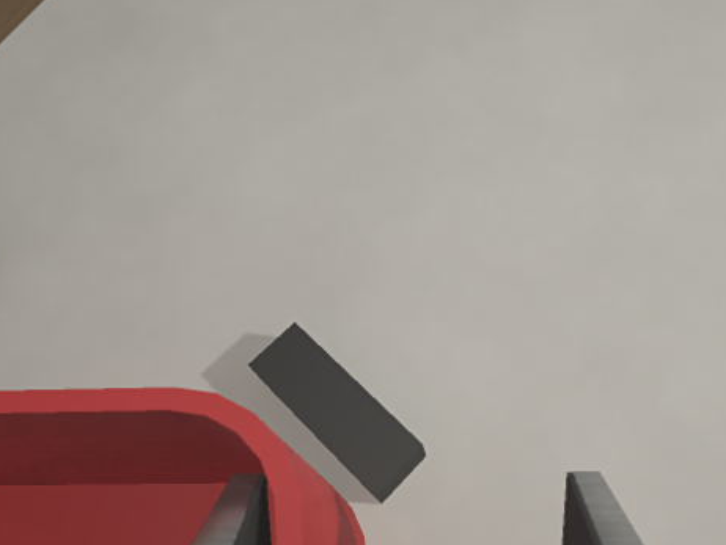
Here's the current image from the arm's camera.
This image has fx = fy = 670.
- Along the viewing direction, how far away is the block at (340, 412), in millimetres? Just the number.
= 212
- How far does the spot at (478, 539) lie from the point of view of this shot, in millimetres? Just the number.
= 204
- Please tell me the depth of the spot at (58, 536) as seen from the camera. [millimetres] Just the number.
= 222
- what is distance of the spot at (109, 84) to the camera
[millimetres] Just the number.
= 318
- Estimate how far from the lens the spot at (157, 349) is. [millimetres] Just the number.
= 251
- What's the distance to the spot at (500, 464) from the camera position, in millimetres? Just the number.
= 213
